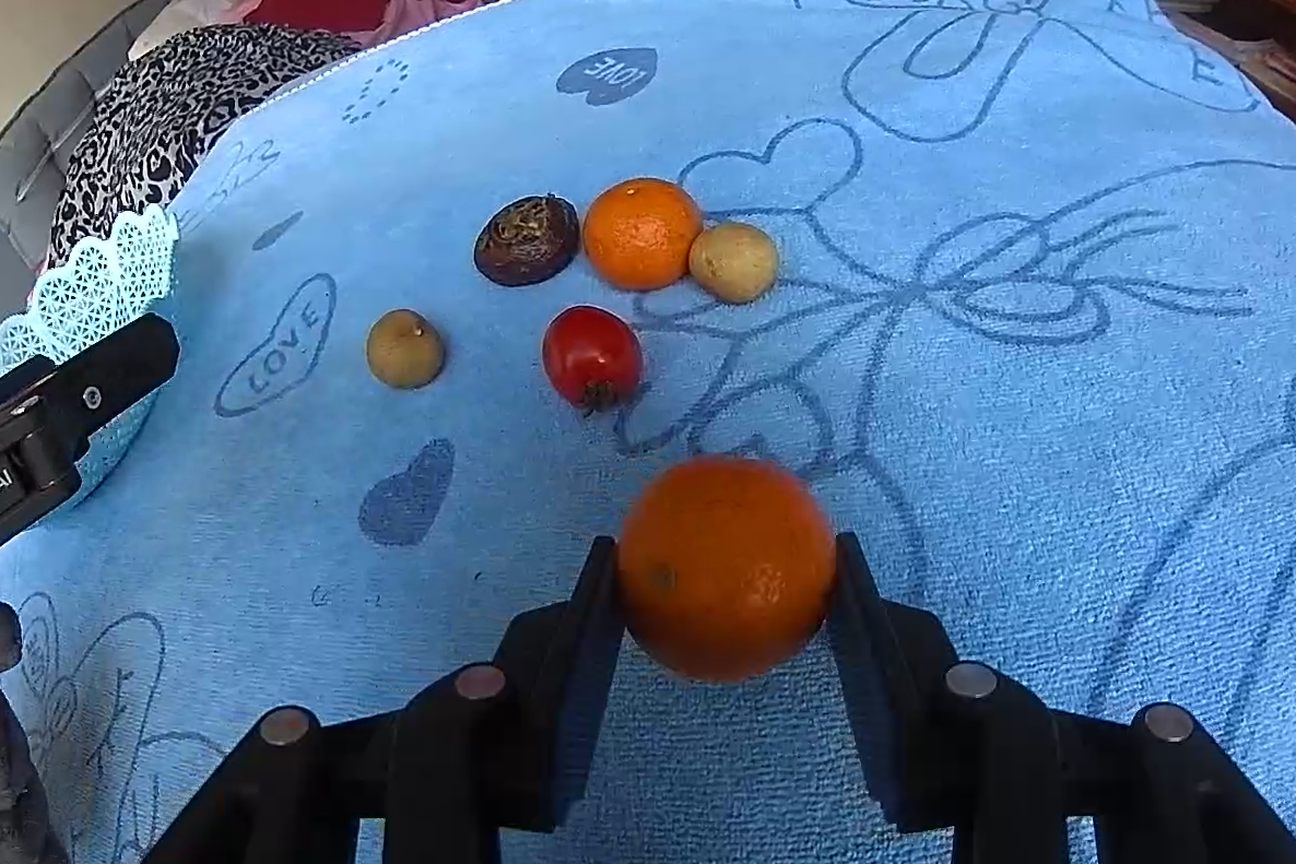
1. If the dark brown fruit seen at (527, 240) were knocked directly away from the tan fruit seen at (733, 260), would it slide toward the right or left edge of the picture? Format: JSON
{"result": "left"}
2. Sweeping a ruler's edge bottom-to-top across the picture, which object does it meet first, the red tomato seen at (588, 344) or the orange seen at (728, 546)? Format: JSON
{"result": "the orange"}
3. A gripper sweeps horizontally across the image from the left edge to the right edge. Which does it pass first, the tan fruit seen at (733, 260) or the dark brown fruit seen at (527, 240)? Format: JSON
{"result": "the dark brown fruit"}
